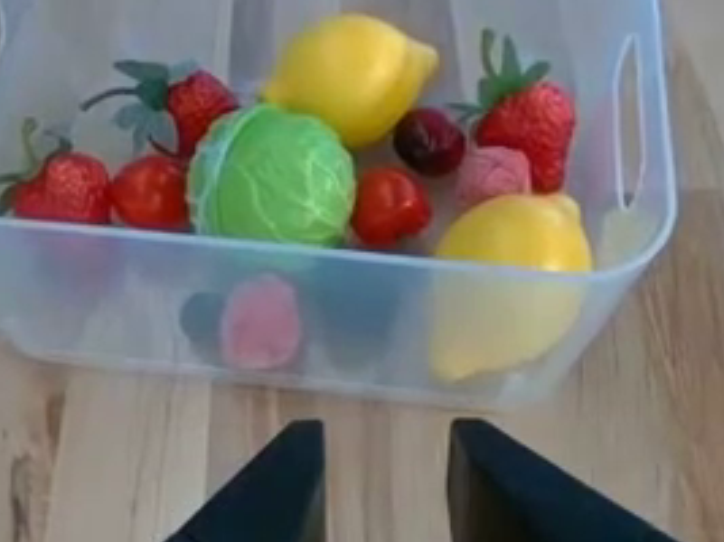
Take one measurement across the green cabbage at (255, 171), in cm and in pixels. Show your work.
Actual size ≈ 4.9 cm
Edge pixels: (191, 164), (355, 182)
Size in pixels = √((355 - 191)² + (182 - 164)²) = 165 px
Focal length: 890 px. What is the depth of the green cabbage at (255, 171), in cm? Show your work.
Depth = focal length · actual size / size in pixels = 890 · 4.9 / 165 = 26.4 cm
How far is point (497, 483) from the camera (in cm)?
8.6
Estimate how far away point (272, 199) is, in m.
0.25
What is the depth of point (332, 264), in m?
0.21
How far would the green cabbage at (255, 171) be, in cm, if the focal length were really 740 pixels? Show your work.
Depth = focal length · actual size / size in pixels = 740 · 4.9 / 165 = 22.0 cm
